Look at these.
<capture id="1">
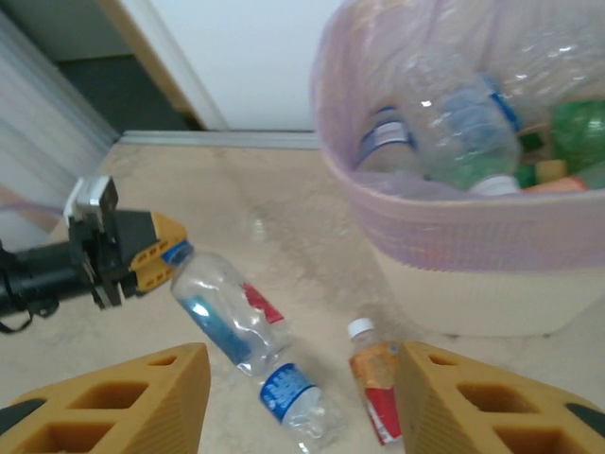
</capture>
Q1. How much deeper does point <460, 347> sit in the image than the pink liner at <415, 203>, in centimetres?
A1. about 23.2 cm

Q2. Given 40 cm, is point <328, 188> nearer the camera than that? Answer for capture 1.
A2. no

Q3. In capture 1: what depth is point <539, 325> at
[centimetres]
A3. about 37.0 cm

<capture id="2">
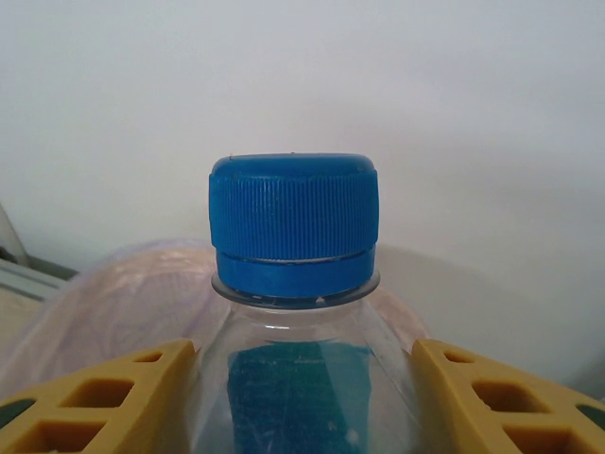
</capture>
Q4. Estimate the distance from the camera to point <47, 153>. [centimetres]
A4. about 51.7 cm

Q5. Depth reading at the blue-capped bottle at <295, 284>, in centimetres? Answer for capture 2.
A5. about 8.0 cm

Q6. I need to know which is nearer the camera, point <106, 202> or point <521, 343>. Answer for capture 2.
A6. point <521, 343>

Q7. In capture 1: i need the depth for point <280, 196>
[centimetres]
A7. about 63.4 cm

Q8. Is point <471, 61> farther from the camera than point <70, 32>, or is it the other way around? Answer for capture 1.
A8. point <70, 32>

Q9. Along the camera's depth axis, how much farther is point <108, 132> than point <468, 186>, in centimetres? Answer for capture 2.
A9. about 9.8 cm

